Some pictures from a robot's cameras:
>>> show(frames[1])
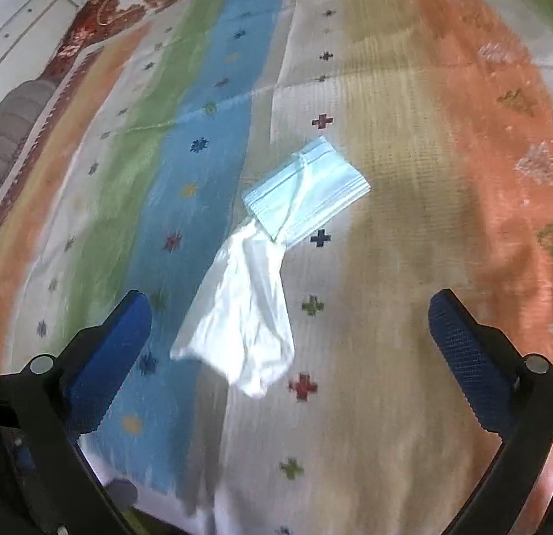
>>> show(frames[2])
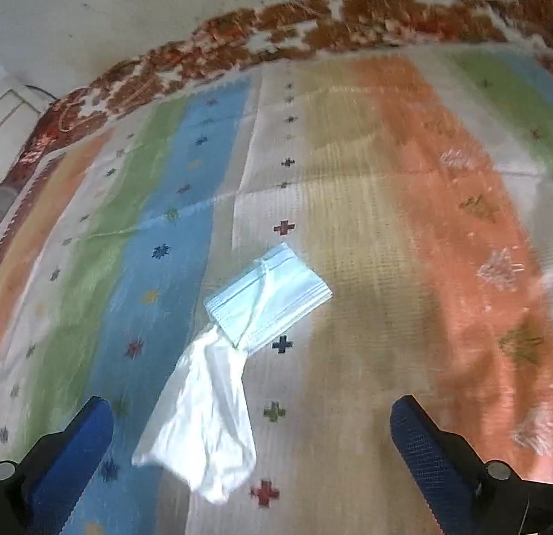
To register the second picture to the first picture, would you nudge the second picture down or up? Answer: Up.
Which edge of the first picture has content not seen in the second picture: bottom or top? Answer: Bottom.
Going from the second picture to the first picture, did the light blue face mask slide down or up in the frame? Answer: Up.
